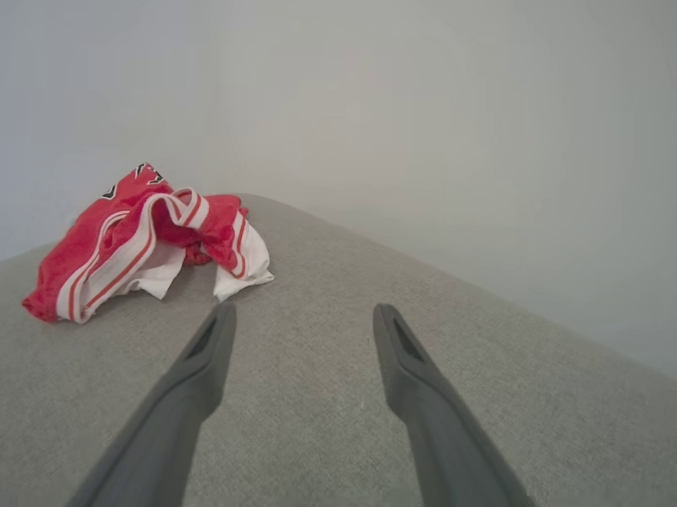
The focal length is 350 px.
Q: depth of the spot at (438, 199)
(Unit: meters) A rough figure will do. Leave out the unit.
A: 0.53
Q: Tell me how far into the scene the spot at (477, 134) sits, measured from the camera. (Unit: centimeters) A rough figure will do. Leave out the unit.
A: 47
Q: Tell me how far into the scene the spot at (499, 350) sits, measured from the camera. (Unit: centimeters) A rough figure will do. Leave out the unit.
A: 24
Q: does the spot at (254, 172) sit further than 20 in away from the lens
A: Yes.
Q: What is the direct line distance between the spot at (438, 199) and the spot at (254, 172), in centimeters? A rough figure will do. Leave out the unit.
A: 46
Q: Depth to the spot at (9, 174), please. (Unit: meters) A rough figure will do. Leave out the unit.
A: 0.65
